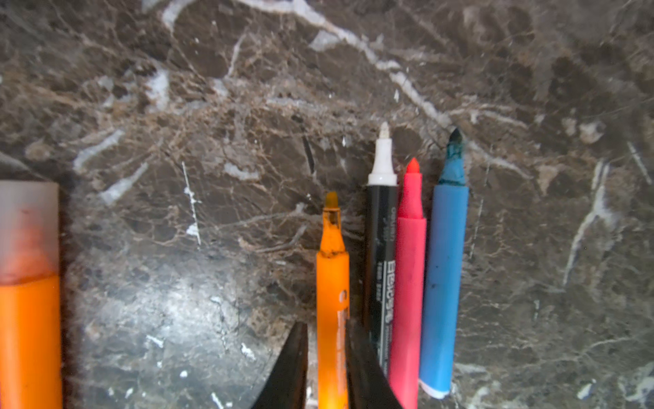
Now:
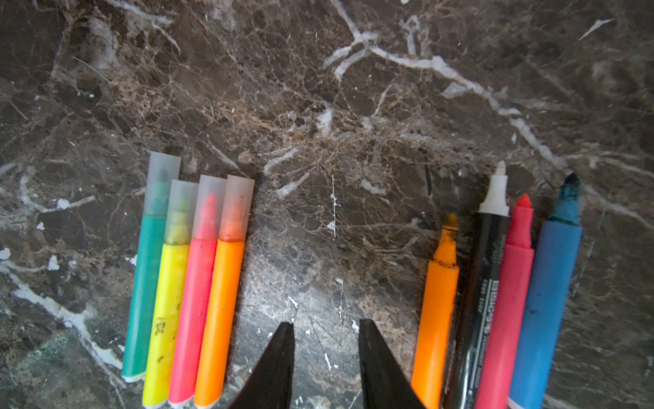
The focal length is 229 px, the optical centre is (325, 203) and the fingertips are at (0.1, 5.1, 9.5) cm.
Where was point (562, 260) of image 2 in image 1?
[454, 225]
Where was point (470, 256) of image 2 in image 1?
[365, 238]
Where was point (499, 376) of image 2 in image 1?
[407, 362]
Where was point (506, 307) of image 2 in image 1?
[405, 288]
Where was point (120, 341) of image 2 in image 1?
out of view
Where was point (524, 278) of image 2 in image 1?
[420, 251]
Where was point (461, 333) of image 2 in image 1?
[364, 326]
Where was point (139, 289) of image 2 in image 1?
out of view
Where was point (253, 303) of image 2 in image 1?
[93, 357]
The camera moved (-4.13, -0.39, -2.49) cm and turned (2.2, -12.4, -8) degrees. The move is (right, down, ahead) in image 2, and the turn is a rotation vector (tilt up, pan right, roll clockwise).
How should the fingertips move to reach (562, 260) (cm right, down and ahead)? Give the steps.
Match in image 1: (454, 225)
Lens distortion: small
Corrected for the turn = (454, 225) rotated by (-2.2, 12.4, 8) degrees = (525, 263)
Parallax in x = 525 - 562 = -37 px
Pixels from centre = 525 - 325 = 200 px
Depth = (focal length * move right - pixels from centre * move ahead) / parallax = (229 * (-4.13) - 200 * (-2.49)) / (-37) = (-945.77 - (-498)) / (-37) = -447.77 / (-37) = 12.1 cm
Right of the camera ~ 12.5 cm
Down from the camera ~ 2.8 cm
Offset = (right, down, depth) - fingertips = (12.5, 2.8, 12.1) - (0.1, 5.1, 9.5) = (12.4, -2.3, 2.6) cm
Is that point where the fingertips would close? no
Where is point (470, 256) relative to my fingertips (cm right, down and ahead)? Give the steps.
Match in image 1: (365, 238)
Lens distortion: small
Corrected for the turn = (365, 238) rotated by (-2.2, 12.4, 8) degrees = (413, 259)
Parallax in x = 413 - 470 = -57 px
Pixels from centre = 413 - 325 = 88 px
Depth = (focal length * move right - pixels from centre * move ahead) / parallax = (229 * (-4.13) - 88 * (-2.49)) / (-57) = (-945.77 - (-219.12)) / (-57) = -726.65 / (-57) = 12.7 cm
Right of the camera ~ 8.0 cm
Down from the camera ~ 2.8 cm
Offset = (right, down, depth) - fingertips = (8.0, 2.8, 12.7) - (0.1, 5.1, 9.5) = (7.9, -2.3, 3.2) cm
Is that point where the fingertips would close? no
